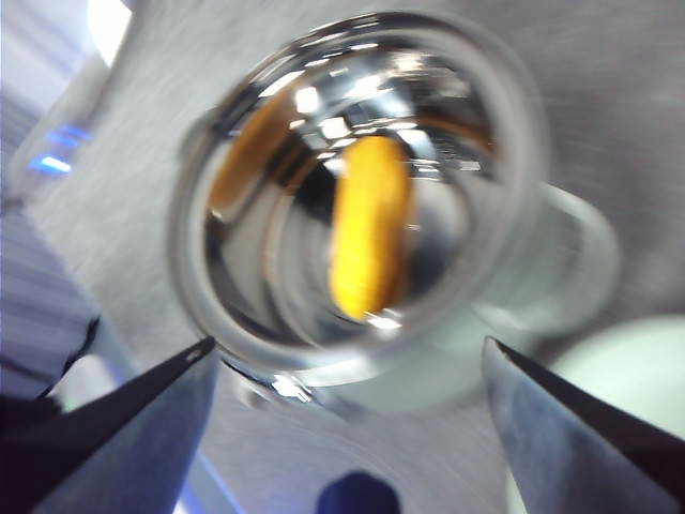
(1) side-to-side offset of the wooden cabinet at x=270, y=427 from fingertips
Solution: No wooden cabinet visible.
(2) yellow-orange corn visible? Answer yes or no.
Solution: Yes.
